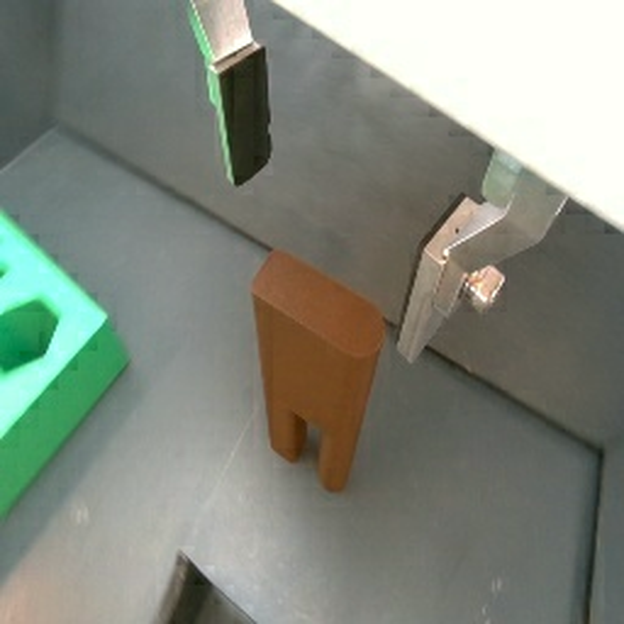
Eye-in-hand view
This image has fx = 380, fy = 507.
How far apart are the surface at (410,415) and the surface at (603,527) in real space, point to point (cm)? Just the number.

13.9

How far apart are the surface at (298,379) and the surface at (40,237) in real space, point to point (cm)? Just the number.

34.6

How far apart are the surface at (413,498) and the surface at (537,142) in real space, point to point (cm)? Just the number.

24.6

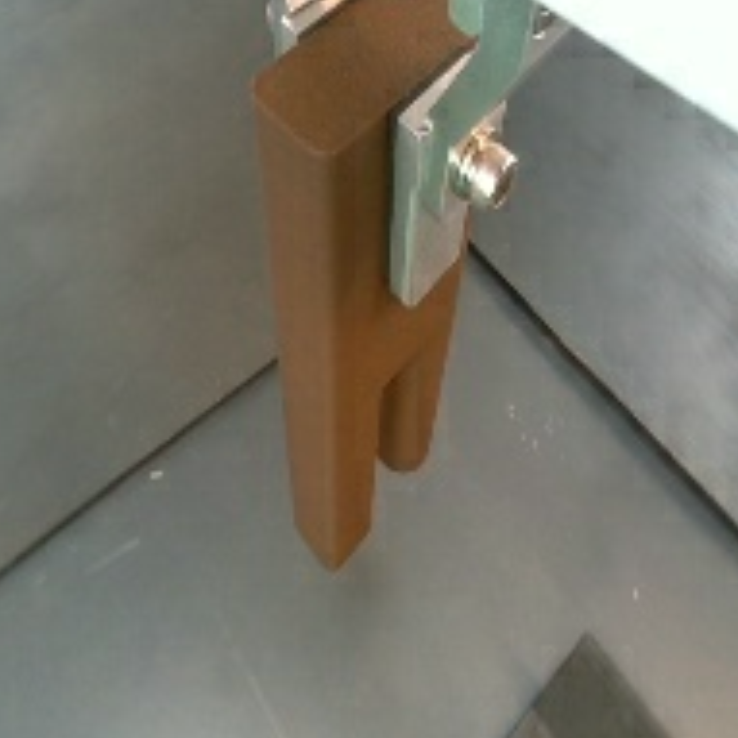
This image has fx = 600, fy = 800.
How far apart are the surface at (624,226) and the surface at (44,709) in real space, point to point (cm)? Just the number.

38.6

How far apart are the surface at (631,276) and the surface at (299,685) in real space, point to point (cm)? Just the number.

27.0

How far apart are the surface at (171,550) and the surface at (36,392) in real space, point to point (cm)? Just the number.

9.5

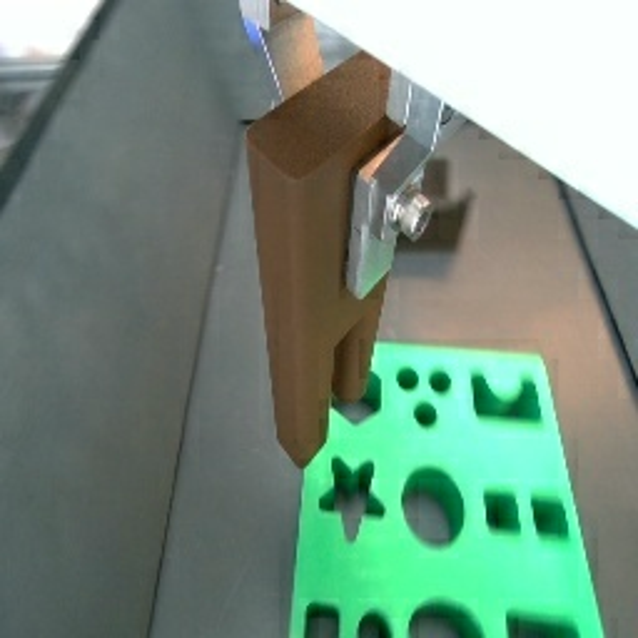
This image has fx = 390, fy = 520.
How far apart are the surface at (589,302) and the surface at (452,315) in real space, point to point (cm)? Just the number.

17.0

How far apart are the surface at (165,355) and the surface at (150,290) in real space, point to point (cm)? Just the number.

5.8

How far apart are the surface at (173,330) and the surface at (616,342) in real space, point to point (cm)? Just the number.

51.0

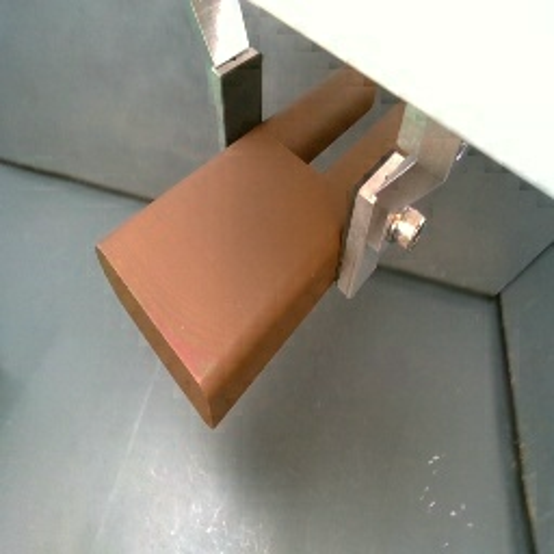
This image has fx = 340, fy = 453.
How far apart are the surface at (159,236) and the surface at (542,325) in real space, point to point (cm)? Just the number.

26.7

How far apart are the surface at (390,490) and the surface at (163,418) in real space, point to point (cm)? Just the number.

15.2

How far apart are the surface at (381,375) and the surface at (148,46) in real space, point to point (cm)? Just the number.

28.2

